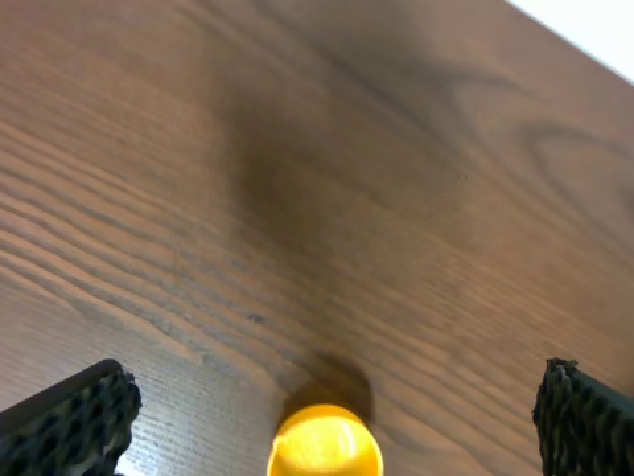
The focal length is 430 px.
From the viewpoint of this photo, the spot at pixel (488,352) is 11.8 inches away.
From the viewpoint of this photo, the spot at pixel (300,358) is 10.8 inches away.
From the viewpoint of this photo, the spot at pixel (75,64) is 10.7 inches away.
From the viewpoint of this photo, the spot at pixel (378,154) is 11.9 inches away.
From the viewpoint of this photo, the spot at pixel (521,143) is 12.8 inches away.
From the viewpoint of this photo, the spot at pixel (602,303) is 12.7 inches away.
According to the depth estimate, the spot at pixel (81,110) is 10.6 inches from the camera.
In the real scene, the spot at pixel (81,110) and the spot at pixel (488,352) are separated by 12.3 inches, point to point.
